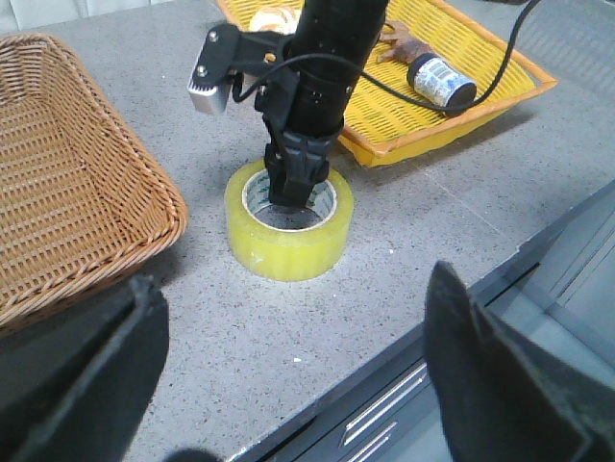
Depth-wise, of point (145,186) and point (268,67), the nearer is point (268,67).
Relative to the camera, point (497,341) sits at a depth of 8.2 centimetres.
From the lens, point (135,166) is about 39.5 centimetres away.
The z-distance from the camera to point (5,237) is 38.8 centimetres.
